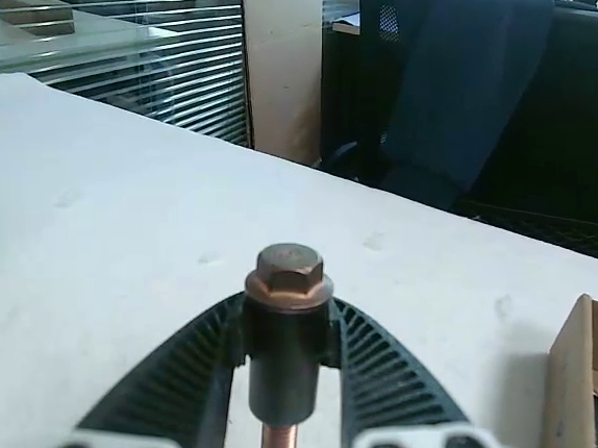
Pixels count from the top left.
What's the depth to the copper bolt at <290, 271>? Round it.
4 in

From this vantage point, how far off is the black sleeve at <284, 364>? Round it.
5 in

How far is the copper bolt at <290, 271> to the black sleeve at <284, 364>? Round it.
1 in

